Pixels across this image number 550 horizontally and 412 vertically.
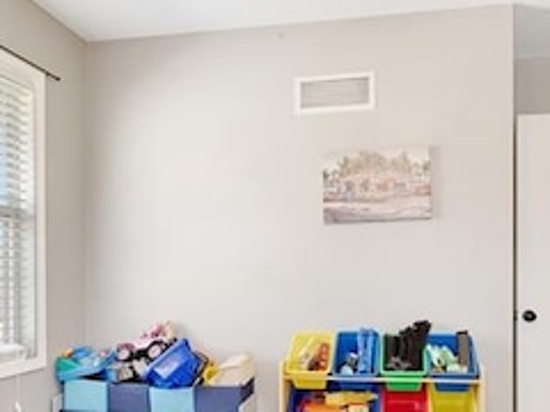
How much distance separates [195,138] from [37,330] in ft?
4.16

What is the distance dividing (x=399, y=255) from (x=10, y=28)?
210 centimetres

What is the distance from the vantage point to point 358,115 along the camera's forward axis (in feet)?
9.05

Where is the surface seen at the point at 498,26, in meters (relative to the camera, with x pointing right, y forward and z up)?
(1.09, 2.67, 0.83)

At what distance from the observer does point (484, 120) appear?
8.61ft

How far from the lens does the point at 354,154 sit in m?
2.72

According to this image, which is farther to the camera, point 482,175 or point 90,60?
point 90,60

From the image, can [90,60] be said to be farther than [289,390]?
Yes

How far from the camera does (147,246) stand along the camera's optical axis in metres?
2.91

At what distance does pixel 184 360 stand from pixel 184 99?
1393 mm

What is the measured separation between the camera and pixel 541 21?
2.90 metres

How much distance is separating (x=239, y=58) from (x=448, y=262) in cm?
151

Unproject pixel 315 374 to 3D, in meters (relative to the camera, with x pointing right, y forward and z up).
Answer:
(0.19, 2.30, -0.78)

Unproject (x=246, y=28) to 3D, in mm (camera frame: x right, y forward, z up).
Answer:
(-141, 2945, 896)

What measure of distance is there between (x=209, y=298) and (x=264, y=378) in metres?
0.52

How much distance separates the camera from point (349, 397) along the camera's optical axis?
235 cm

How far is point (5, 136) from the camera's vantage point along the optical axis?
2.52 m

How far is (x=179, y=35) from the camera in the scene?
9.90ft

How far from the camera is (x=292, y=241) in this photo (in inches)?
108

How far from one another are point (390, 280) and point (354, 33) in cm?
127
